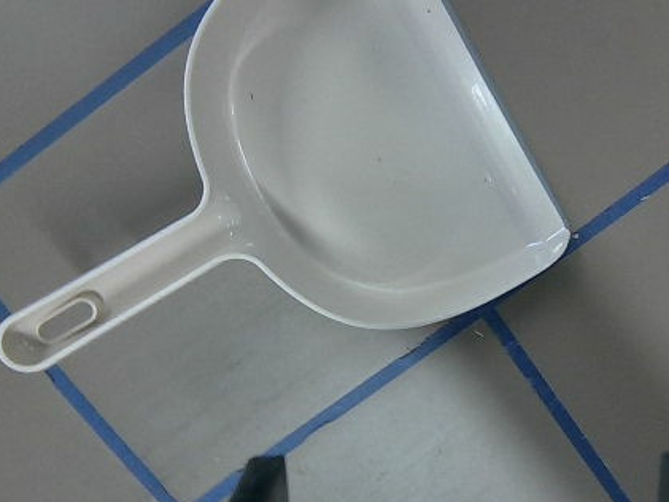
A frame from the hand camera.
Question: Is the empty dustpan at pixel [361, 150] leftward or rightward of the gripper?
a: right
b: left
Answer: b

Question: Along the approach direction, how far is the empty dustpan at pixel [361, 150] past the fingertips?
a: 602 mm
b: 76 mm
c: 152 mm
d: 302 mm
Answer: d

Question: Vertical offset of the empty dustpan at pixel [361, 150] w.r.t. gripper axis, end-effector frame.
a: down 62 mm
b: up 62 mm
Answer: b

